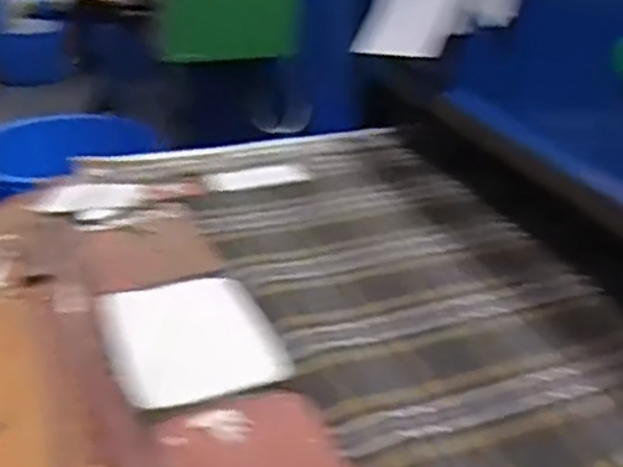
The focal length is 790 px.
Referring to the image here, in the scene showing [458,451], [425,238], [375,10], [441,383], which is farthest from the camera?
[375,10]

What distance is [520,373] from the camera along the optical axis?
2.240 ft

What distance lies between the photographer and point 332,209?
962 millimetres

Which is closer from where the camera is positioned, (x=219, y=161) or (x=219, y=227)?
(x=219, y=227)

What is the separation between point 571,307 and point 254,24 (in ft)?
5.226

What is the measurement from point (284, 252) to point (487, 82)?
33.4 centimetres

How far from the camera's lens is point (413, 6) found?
103.4cm

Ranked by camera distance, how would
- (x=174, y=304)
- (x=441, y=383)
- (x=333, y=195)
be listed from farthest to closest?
(x=333, y=195), (x=174, y=304), (x=441, y=383)

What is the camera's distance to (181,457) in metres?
0.595

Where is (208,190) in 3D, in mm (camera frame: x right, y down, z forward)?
(-135, -57, 1055)

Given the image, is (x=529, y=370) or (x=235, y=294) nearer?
(x=529, y=370)

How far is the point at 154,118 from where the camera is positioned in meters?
2.409

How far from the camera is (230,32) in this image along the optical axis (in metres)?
2.162

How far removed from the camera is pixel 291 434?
61.5 centimetres

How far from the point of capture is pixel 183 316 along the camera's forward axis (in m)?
0.744

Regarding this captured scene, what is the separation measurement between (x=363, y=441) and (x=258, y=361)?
130 mm

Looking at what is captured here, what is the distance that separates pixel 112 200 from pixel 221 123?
1363 mm

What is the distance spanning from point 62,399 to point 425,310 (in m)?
0.346

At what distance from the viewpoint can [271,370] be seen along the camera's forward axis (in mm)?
679

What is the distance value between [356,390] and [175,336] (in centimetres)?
17.1

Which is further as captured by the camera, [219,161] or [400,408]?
[219,161]

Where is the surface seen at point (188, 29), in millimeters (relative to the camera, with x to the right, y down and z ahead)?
(-321, -535, 2123)

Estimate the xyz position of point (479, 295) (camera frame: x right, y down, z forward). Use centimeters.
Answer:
(17.0, 6.3, 79.9)
